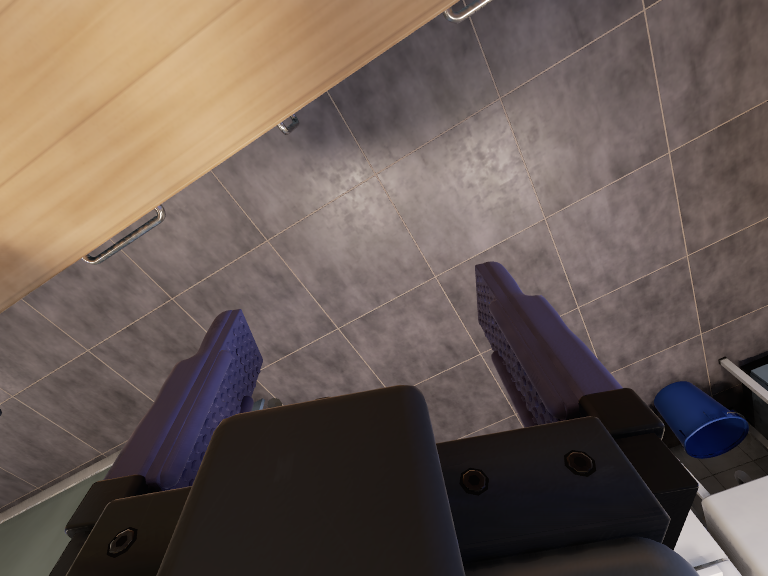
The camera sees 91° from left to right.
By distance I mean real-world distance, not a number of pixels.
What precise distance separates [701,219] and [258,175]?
1669 millimetres

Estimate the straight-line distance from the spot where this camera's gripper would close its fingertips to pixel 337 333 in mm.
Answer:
1468

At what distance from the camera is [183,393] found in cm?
11.1

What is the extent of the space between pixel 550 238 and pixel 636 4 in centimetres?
73.7

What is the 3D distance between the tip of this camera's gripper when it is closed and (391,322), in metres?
1.44

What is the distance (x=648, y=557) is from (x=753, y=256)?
2.13 m

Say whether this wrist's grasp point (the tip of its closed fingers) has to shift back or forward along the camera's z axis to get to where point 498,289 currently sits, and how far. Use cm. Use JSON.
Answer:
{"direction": "back", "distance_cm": 2.7}

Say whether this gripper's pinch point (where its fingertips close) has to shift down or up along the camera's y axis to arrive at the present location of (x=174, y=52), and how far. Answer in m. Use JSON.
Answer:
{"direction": "up", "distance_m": 0.225}

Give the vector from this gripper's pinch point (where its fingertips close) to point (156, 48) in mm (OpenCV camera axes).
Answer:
(-197, -227, 181)

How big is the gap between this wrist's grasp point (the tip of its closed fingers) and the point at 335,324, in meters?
1.44

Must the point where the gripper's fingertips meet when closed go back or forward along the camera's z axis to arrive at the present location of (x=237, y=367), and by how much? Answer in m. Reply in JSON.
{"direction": "back", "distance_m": 0.019}

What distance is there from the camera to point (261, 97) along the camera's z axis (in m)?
0.36

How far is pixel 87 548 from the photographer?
65 millimetres

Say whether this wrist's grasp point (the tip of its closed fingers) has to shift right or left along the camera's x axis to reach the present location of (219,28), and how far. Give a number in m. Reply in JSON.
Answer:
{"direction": "left", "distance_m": 0.138}

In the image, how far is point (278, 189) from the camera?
50.84 inches

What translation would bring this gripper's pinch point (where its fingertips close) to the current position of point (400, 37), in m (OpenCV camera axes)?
(0.024, -0.243, 0.190)

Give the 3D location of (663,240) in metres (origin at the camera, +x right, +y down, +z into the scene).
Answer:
(1.109, -0.189, 1.491)

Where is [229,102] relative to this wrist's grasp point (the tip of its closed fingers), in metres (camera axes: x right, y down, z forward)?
(-0.141, -0.191, 0.206)

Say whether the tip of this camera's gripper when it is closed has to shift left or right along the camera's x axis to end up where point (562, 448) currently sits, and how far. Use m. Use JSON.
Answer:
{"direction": "right", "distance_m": 0.039}

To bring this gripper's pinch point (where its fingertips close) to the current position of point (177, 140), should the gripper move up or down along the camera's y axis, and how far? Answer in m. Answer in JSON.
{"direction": "up", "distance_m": 0.159}
